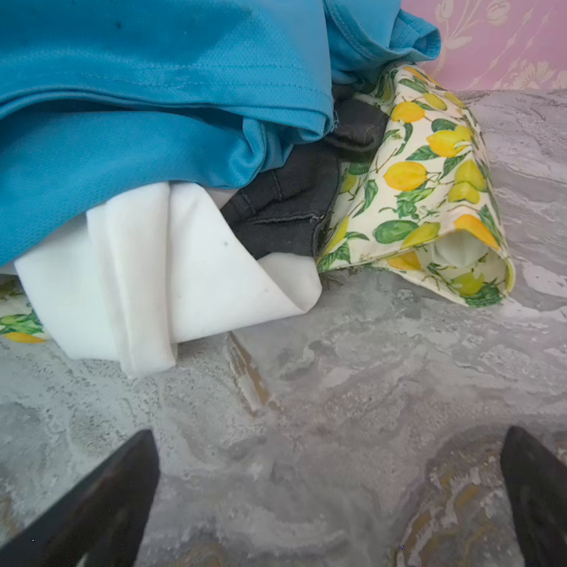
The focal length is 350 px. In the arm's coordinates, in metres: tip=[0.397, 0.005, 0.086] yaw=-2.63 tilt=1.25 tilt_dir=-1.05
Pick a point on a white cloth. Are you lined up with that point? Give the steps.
White cloth: at (143, 279)
Where the gripper would land if lowered vertically: (329, 508)
Gap right in the image ~ -0.076 m
Gap up in the image ~ 0.067 m
Image right, in the arm's axes = (cos(yaw), sin(yaw)) = (cos(-2.63), sin(-2.63)) = (-0.872, -0.490)
Image up, in the arm's axes = (-sin(yaw), cos(yaw)) = (0.490, -0.872)
Move = gap right * image right + gap up * image up = -0.076 * (-0.872, -0.490) + 0.067 * (0.490, -0.872) = (0.099, -0.021) m
New position = tip + move = (0.397, 0.005) + (0.099, -0.021) = (0.496, -0.016) m
Length of the move = sqrt(0.099**2 + (-0.021)**2) = 0.101 m
Lined up (within 0.02 m)? 0.101 >= 0.02, so no
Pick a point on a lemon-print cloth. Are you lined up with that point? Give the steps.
Lemon-print cloth: at (415, 219)
Where the gripper would land if lowered vertically: (329, 508)
Gap right in the image ~ 0.049 m
Gap up in the image ~ 0.110 m
Image right, in the arm's axes = (cos(yaw), sin(yaw)) = (cos(-2.63), sin(-2.63)) = (-0.872, -0.490)
Image up, in the arm's axes = (-sin(yaw), cos(yaw)) = (0.490, -0.872)
Move = gap right * image right + gap up * image up = 0.049 * (-0.872, -0.490) + 0.110 * (0.490, -0.872) = (0.011, -0.120) m
New position = tip + move = (0.397, 0.005) + (0.011, -0.120) = (0.408, -0.115) m
Length of the move = sqrt(0.011**2 + (-0.120)**2) = 0.121 m
Lined up (within 0.02 m)? 0.121 >= 0.02, so no
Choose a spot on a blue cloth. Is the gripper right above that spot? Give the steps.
Blue cloth: at (42, 78)
Where the gripper would land if lowered vertically: (329, 508)
Gap right in the image ~ -0.110 m
Gap up in the image ~ 0.116 m
Image right, in the arm's axes = (cos(yaw), sin(yaw)) = (cos(-2.63), sin(-2.63)) = (-0.872, -0.490)
Image up, in the arm's axes = (-sin(yaw), cos(yaw)) = (0.490, -0.872)
Move = gap right * image right + gap up * image up = -0.110 * (-0.872, -0.490) + 0.116 * (0.490, -0.872) = (0.153, -0.047) m
New position = tip + move = (0.397, 0.005) + (0.153, -0.047) = (0.550, -0.042) m
Length of the move = sqrt(0.153**2 + (-0.047)**2) = 0.160 m
Lined up (within 0.02 m)? 0.160 >= 0.02, so no
